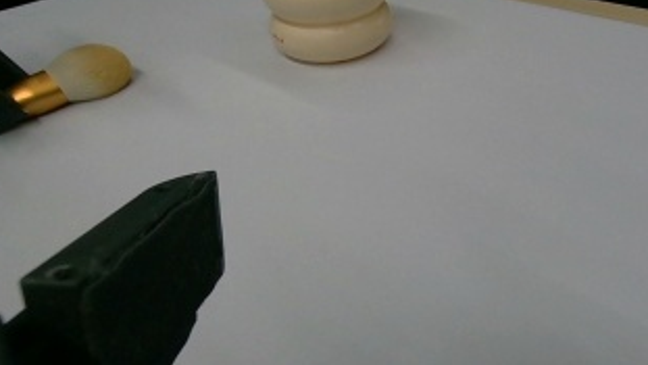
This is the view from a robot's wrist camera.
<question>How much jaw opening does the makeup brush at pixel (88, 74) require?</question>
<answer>~39 mm</answer>
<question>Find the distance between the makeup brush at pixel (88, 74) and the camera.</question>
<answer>~340 mm</answer>
